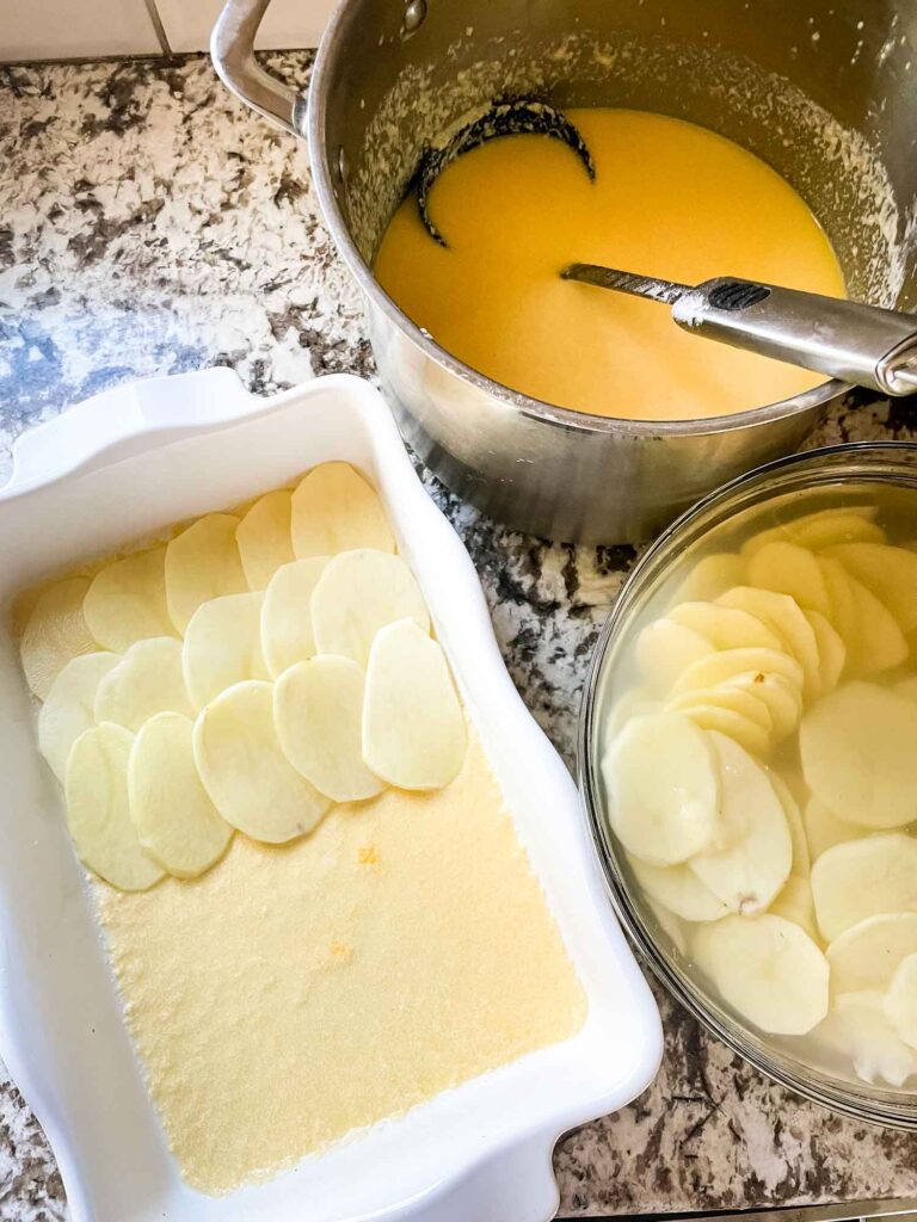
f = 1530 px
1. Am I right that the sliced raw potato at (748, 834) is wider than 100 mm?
no
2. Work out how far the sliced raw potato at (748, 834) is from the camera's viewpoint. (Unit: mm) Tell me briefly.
About 726 mm.
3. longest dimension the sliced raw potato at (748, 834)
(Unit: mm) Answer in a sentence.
My estimate is 80 mm.
